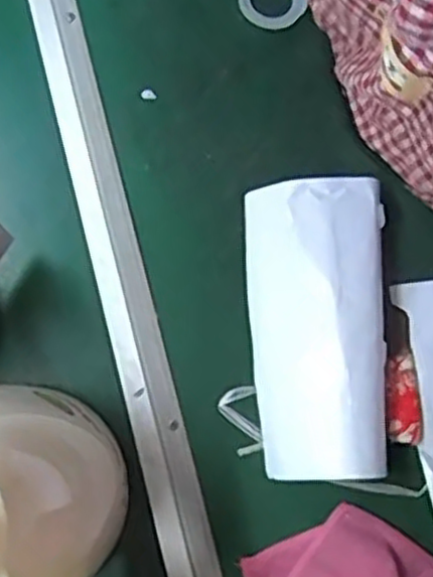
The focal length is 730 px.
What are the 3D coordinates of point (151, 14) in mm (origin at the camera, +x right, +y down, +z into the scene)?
(-58, -244, 644)

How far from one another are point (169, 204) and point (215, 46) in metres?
0.151

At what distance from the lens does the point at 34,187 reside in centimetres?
61.8

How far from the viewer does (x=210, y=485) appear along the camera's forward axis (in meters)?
0.569

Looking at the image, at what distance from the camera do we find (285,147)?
619mm

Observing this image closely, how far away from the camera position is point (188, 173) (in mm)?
615

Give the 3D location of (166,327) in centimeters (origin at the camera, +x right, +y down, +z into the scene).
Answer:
(-4.0, 3.2, 58.9)

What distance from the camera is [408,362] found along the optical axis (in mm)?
581

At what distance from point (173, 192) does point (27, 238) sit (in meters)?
0.128

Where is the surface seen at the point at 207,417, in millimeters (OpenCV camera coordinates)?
(-7, 101, 577)

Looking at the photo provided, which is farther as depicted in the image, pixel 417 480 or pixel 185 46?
pixel 185 46

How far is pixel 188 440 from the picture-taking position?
573 mm

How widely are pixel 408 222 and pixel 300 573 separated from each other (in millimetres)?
289

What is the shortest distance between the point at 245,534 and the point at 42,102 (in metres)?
0.398

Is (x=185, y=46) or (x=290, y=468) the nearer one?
(x=290, y=468)

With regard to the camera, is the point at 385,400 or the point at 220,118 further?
the point at 220,118

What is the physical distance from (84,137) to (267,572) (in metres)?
0.374

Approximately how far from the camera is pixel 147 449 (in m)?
0.569

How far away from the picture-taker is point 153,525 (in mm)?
561

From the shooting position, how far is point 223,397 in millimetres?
578

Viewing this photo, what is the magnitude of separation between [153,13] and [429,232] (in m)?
0.307
